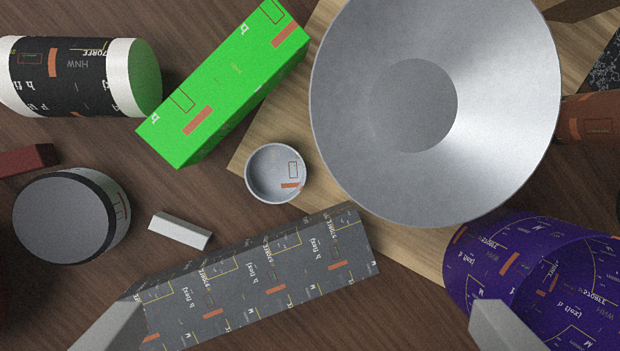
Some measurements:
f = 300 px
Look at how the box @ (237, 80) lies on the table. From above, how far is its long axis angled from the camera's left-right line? 44 degrees
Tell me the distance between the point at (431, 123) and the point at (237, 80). 19.1 centimeters
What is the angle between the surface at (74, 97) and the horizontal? 35 degrees
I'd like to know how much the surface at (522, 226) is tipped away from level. 88 degrees
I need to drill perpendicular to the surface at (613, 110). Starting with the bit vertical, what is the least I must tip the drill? 90 degrees
